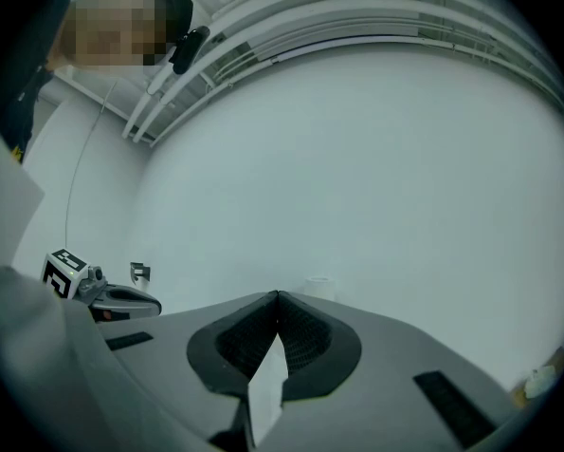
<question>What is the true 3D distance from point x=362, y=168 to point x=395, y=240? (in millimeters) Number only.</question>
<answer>216</answer>
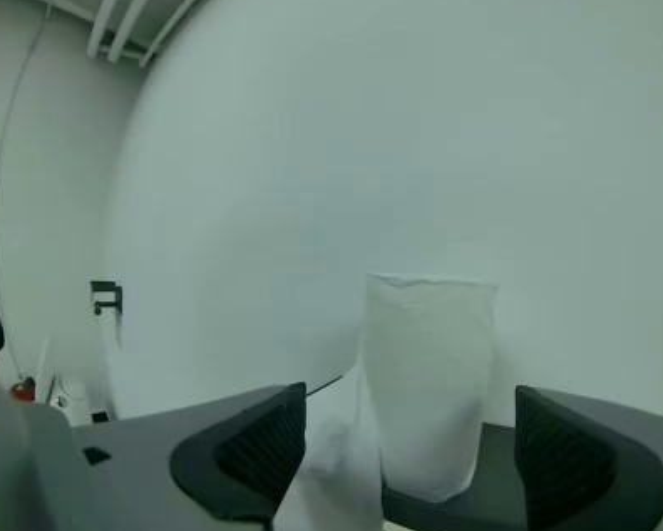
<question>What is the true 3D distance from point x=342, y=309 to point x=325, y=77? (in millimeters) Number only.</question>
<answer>250</answer>
